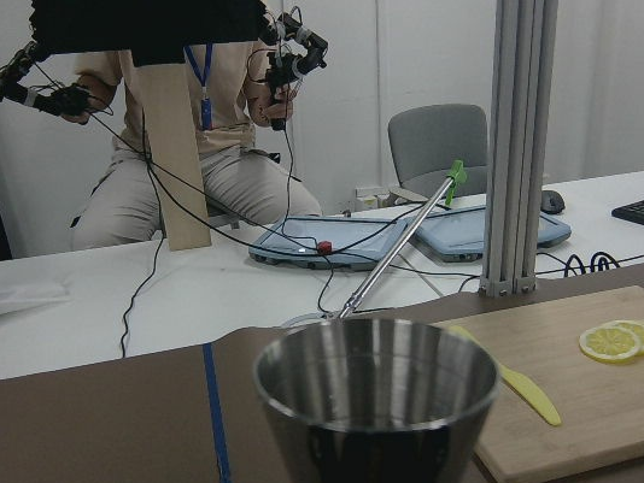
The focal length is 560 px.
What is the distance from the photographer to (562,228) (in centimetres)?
114.7

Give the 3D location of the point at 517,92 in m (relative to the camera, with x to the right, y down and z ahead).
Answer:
(0.222, -0.169, 0.636)

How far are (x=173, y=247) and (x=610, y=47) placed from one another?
2.132 m

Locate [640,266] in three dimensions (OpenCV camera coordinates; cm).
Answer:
(45.5, 3.6, 79.4)

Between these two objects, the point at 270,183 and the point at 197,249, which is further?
the point at 270,183

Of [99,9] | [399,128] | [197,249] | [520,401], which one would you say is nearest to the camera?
[520,401]

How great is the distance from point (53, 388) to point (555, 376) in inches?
20.55

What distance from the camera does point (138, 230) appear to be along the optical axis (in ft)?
4.618

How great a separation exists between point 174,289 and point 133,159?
65.4cm

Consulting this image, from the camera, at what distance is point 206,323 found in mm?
934

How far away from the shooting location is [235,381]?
23.46 inches

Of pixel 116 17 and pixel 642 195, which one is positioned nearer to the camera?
pixel 116 17

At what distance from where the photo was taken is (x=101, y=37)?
1.072 m

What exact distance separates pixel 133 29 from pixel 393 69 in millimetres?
1720

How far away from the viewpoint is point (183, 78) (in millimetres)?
1140

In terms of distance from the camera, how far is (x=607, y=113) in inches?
98.03

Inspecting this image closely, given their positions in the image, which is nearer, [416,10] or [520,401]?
[520,401]

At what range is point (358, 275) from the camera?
1066 millimetres

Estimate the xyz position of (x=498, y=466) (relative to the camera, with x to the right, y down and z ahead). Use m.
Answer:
(0.141, 0.180, 0.442)

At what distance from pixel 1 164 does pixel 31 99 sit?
1.148 meters

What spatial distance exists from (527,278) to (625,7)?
2128 mm

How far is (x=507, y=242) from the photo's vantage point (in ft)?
2.299

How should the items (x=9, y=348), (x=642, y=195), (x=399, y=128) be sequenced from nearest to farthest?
(x=9, y=348), (x=642, y=195), (x=399, y=128)
